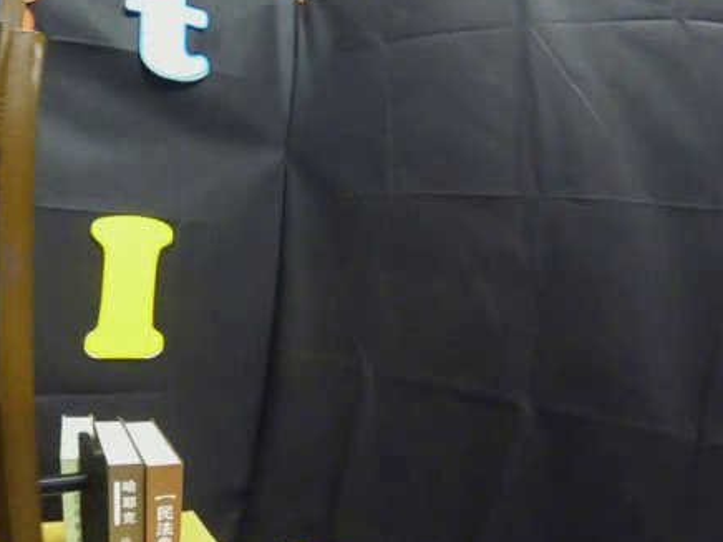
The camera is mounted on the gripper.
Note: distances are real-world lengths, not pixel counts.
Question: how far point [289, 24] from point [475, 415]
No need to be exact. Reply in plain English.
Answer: Point [475, 415] lies at a distance from point [289, 24] of about 119 centimeters.

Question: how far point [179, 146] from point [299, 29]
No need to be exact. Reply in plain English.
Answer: Point [299, 29] lies at a distance from point [179, 146] of about 57 centimeters.

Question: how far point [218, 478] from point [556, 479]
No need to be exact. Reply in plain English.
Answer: Point [556, 479] lies at a distance from point [218, 478] of about 82 centimeters.

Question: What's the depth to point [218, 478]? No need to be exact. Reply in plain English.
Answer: Point [218, 478] sits 120 centimeters from the camera.

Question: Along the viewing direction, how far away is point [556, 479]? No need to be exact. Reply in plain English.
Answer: The camera is separated from point [556, 479] by 82 centimeters.

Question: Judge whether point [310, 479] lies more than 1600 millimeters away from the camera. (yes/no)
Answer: No

